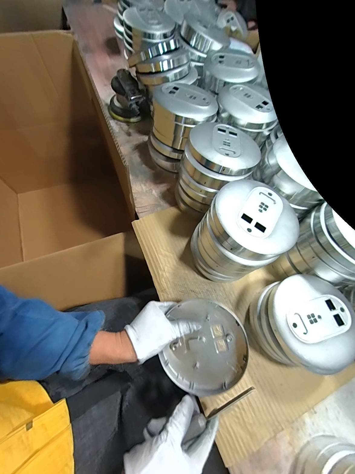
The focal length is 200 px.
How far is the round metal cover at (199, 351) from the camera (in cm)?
30.4
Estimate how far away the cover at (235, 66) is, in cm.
48.5
